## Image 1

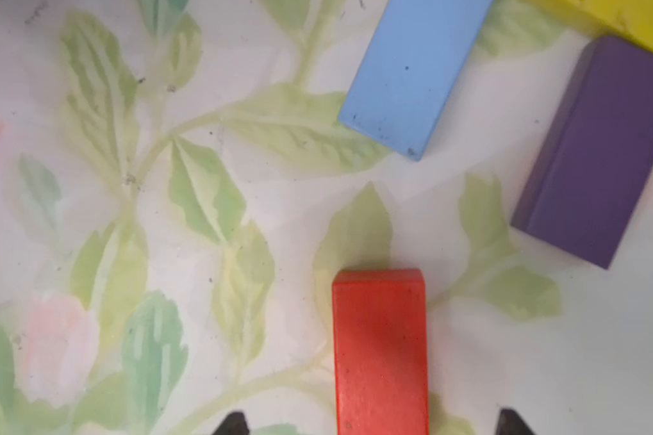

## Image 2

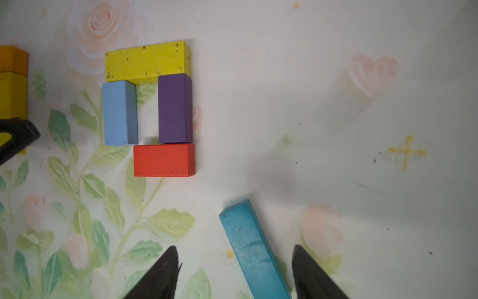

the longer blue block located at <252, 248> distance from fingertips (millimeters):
59
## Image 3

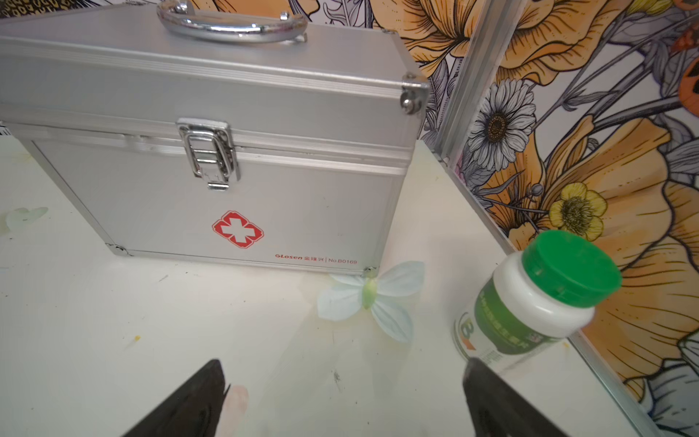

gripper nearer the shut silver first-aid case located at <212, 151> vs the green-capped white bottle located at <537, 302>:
green-capped white bottle
